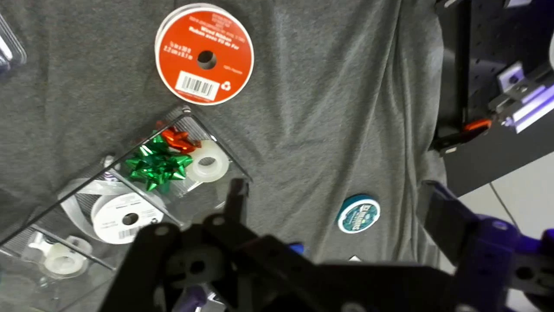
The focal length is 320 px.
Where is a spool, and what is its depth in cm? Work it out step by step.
Location: (202, 43)
Edge pixels: (155, 54), (253, 54)
Apparent span = 253 - 155 = 98 px
Actual span ≈ 9.6 cm
Distance = focal length · actual span / apparent span = 320 · 9.6 / 98 = 31.3 cm
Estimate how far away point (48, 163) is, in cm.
36.0
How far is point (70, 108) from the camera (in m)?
0.333
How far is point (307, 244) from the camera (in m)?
0.556
